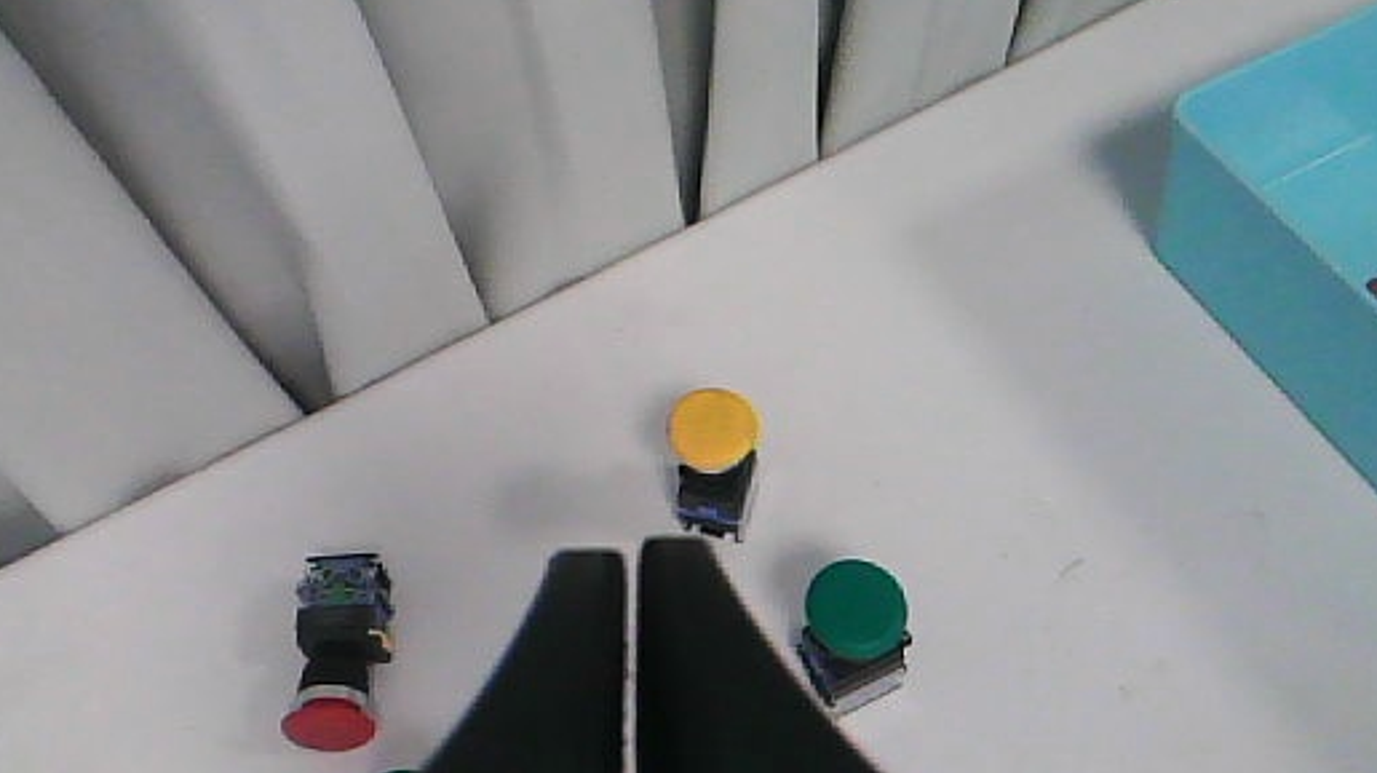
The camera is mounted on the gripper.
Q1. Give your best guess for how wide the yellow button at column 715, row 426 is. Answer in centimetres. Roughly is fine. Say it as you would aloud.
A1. Four centimetres.

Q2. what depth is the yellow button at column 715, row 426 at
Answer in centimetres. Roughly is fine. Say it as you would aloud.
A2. Fifty-four centimetres.

